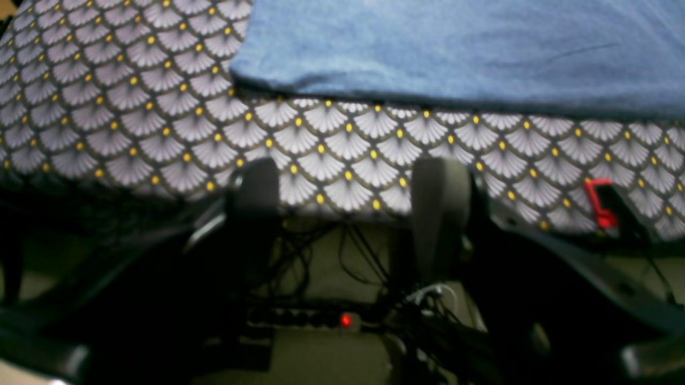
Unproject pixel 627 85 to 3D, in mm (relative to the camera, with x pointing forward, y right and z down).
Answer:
(224, 219, -87)

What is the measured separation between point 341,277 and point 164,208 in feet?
2.063

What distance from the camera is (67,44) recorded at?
0.783 ft

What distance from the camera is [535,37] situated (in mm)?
241

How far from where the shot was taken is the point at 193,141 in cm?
21.3

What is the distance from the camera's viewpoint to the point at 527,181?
0.676 feet

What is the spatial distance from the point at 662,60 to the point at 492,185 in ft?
0.622

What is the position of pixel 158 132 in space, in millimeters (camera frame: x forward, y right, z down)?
(215, -141, -47)

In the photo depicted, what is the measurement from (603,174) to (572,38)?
0.121m

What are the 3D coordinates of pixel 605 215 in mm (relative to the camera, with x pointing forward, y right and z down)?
(197, 177, 14)

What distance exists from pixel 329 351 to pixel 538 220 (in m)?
0.811

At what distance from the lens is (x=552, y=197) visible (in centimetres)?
20.2

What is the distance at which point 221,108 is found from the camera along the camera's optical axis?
0.727 feet

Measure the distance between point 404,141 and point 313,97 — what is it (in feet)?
0.257

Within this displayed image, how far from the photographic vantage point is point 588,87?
0.736 feet

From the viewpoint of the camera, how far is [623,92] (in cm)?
22.1

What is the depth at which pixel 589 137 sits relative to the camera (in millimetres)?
217

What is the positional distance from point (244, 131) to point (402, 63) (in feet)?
0.442
